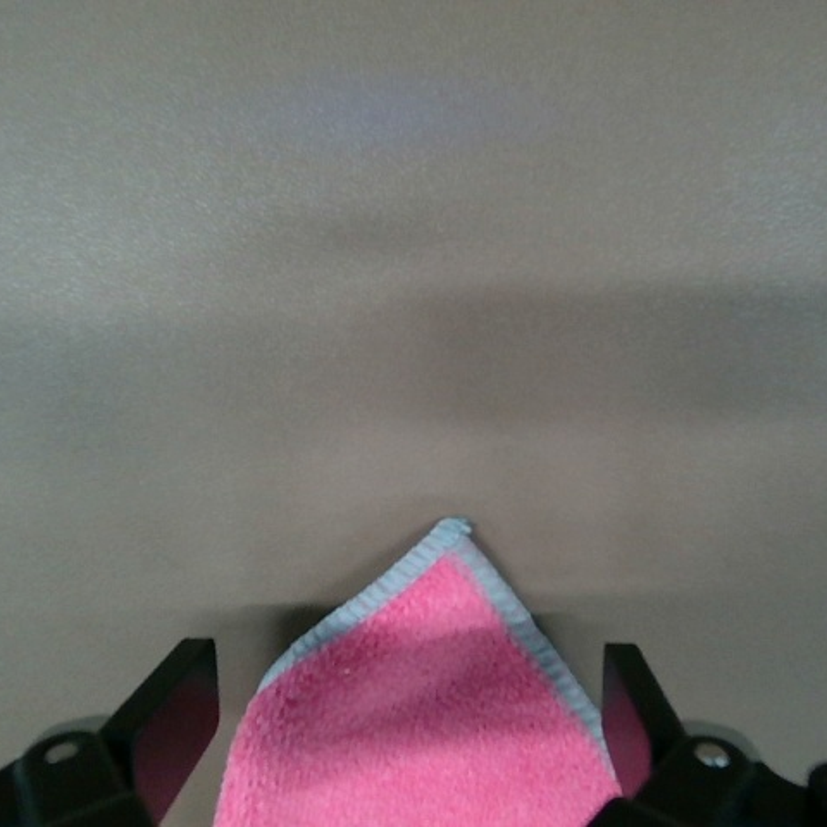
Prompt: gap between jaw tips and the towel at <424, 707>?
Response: about 12 millimetres

